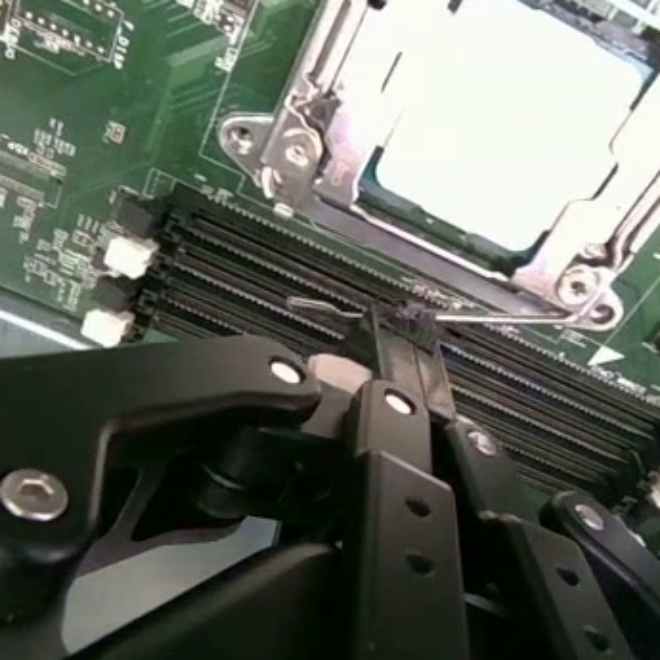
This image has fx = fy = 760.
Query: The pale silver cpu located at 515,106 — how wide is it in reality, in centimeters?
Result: 4.3cm
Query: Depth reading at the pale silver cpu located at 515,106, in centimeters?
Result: 14.8cm
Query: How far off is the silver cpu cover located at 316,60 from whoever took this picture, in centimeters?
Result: 14.8cm
